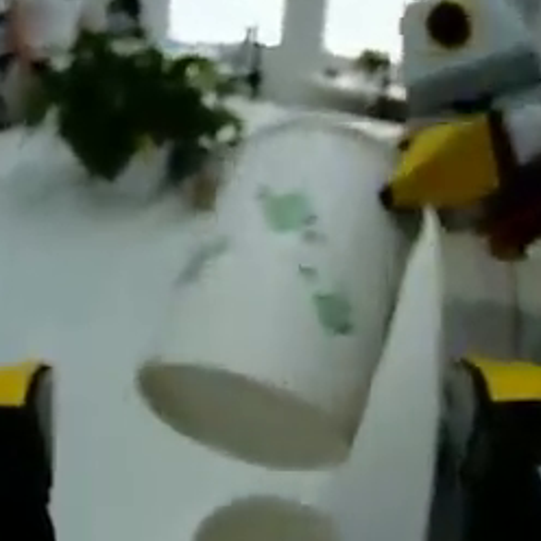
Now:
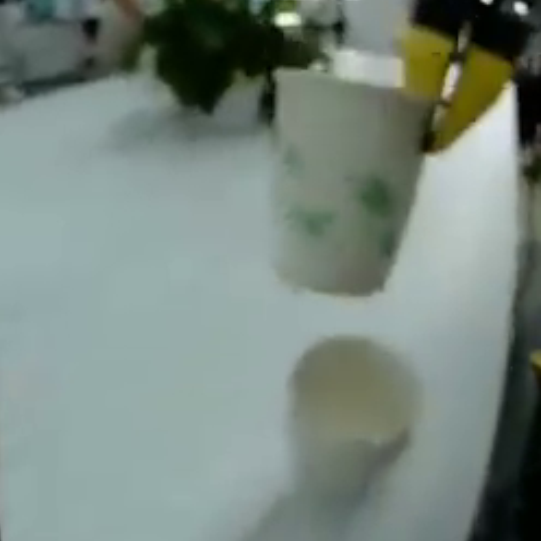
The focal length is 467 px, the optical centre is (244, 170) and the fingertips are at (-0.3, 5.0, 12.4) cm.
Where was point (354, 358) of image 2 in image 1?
[266, 519]
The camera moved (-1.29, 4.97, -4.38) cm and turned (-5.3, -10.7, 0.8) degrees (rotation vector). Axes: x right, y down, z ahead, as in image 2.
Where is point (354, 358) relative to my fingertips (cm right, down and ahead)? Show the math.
Same point in image 1: (266, 519)
Lens distortion: too large to triangulate
Depth by eye ≈ 24.1 cm
Right of the camera ≈ 6.2 cm
Down from the camera ≈ 10.6 cm
Offset = (right, down, depth) - fingertips = (6.2, 10.6, 24.1) - (-0.3, 5.0, 12.4) = (6.5, 5.6, 11.7) cm
Between the fingers? no
